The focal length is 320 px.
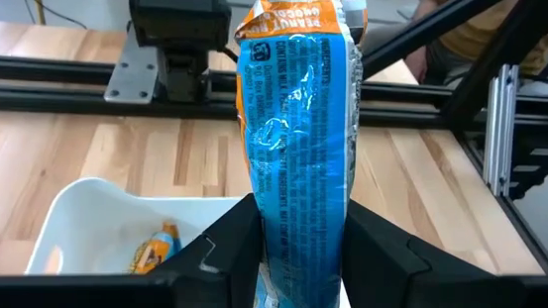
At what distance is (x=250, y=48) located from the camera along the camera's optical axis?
7.7cm

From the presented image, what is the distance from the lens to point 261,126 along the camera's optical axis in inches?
3.24

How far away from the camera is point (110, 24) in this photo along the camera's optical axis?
2.040 m

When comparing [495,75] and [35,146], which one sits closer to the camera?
[35,146]

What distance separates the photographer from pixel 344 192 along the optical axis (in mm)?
85

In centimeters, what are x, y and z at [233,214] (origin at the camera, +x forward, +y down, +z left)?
(8.7, 1.6, 1.1)

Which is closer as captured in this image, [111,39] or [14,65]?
[14,65]

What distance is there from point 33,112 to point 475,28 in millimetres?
1253

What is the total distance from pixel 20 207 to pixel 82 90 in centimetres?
14.3

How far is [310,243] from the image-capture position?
88mm

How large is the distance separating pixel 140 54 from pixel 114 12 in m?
2.152

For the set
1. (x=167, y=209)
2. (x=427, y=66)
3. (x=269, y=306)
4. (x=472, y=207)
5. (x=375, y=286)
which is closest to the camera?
(x=375, y=286)

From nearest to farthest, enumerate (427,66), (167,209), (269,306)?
(269,306)
(167,209)
(427,66)

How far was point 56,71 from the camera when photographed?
368 mm

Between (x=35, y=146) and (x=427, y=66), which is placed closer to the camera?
(x=35, y=146)

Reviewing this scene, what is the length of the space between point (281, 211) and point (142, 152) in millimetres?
283

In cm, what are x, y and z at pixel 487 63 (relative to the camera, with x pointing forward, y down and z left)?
(37.3, -10.5, -24.7)

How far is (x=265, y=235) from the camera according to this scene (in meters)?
0.091

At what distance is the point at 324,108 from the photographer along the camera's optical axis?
3.11 inches

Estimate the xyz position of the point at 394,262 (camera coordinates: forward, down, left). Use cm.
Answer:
(6.3, 2.1, -2.4)

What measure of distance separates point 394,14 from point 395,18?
84 mm

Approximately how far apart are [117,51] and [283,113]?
0.439 metres

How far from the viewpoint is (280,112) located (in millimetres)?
80
